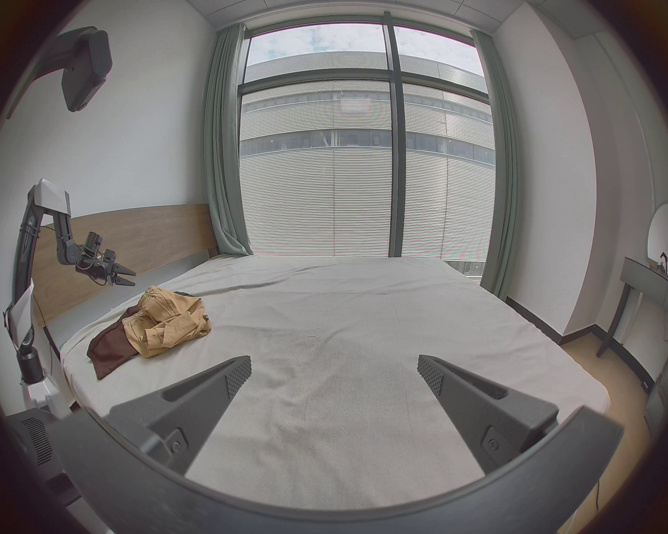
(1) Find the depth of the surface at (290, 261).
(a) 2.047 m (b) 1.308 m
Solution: b
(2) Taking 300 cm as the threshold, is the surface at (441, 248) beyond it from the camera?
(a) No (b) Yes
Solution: a
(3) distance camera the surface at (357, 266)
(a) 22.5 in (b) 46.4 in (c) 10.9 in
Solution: b
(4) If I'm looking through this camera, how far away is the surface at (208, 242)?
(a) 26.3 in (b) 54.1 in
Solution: b
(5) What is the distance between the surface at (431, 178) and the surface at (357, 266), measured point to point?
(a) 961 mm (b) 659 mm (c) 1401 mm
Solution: a
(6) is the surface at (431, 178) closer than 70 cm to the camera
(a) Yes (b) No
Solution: b
